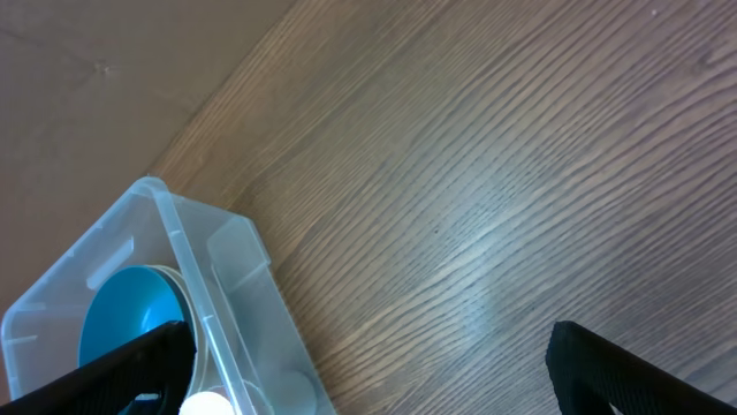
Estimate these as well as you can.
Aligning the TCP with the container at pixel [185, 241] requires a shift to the left.
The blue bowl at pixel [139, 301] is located 43.5 cm from the end effector's fingertips.
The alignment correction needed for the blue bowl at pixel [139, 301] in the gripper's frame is 26.5 cm left and 21.0 cm down.
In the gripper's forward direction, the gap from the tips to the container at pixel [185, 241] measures 20.4 cm.
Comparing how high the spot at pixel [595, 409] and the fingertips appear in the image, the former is lower.
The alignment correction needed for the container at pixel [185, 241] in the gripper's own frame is 15.4 cm left and 8.8 cm down.
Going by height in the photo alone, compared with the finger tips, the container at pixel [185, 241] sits higher.
